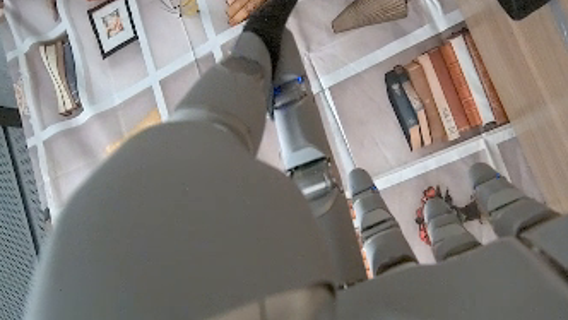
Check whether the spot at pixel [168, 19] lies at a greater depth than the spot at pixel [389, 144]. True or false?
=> True.
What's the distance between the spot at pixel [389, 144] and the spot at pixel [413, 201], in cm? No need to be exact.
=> ~8 centimetres.
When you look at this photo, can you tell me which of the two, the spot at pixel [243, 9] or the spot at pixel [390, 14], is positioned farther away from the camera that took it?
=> The spot at pixel [243, 9].
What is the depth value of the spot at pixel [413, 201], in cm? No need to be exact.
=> ~53 centimetres.
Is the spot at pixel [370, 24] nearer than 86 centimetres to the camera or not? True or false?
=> True.
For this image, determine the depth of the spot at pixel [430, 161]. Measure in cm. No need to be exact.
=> ~53 centimetres.
